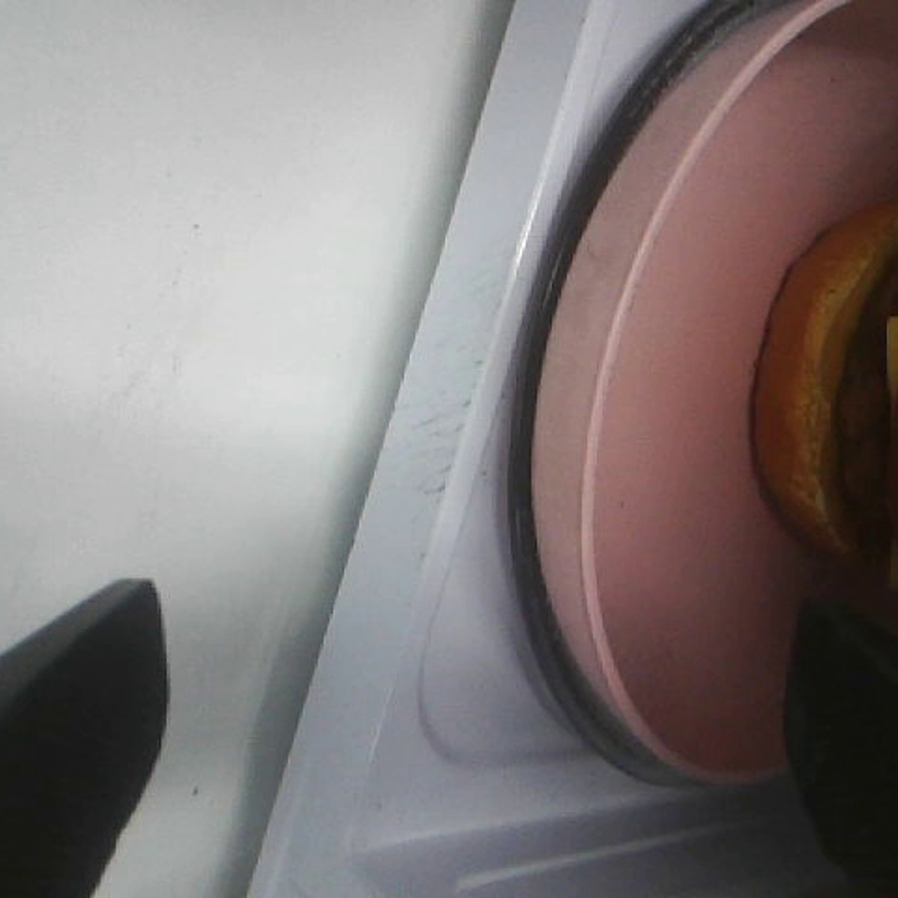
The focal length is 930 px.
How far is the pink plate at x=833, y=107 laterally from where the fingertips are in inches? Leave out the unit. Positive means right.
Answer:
3.6
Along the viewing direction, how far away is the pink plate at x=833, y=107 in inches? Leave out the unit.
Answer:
9.4
